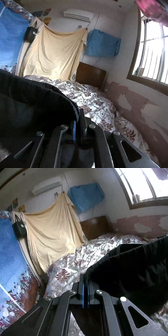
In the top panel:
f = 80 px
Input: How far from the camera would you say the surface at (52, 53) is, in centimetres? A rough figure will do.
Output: approx. 149 centimetres
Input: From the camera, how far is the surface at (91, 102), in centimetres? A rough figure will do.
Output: approx. 103 centimetres
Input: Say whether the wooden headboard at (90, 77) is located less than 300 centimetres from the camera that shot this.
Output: yes
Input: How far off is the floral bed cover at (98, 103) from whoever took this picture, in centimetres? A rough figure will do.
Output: approx. 104 centimetres
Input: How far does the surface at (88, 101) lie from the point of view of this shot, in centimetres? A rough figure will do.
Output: approx. 102 centimetres
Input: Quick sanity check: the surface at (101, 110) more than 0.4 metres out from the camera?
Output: yes
